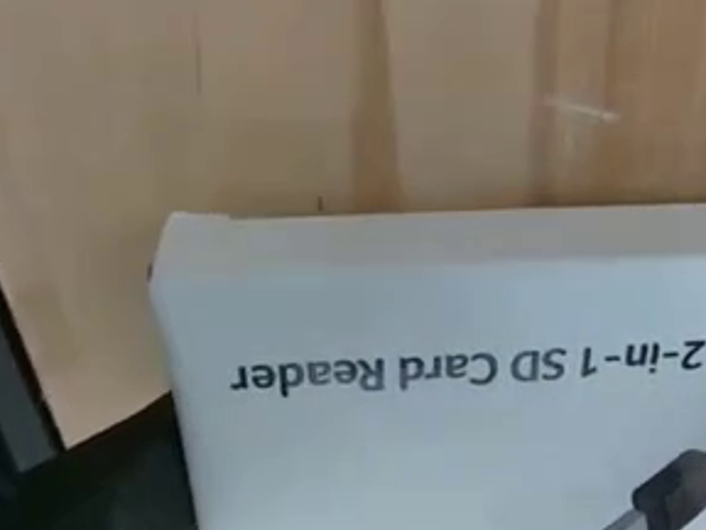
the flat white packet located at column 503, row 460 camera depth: 3.9 in
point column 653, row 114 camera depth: 3.4 in
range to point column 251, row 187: 3.7 in
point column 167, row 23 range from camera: 3.3 in
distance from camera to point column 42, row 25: 3.3 in
